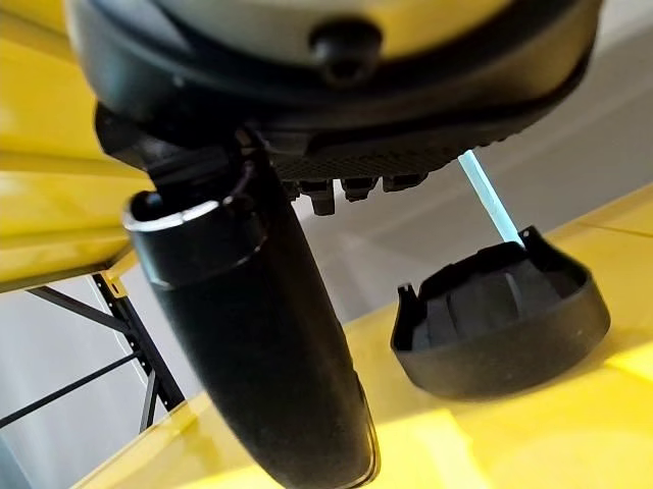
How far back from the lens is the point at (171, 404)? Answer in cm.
77.7 centimetres

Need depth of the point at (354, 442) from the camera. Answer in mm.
89 millimetres

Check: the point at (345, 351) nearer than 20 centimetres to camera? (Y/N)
Y

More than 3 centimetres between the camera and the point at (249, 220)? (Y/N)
Y

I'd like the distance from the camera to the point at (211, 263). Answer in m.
0.061 metres

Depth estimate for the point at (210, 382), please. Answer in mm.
72 millimetres

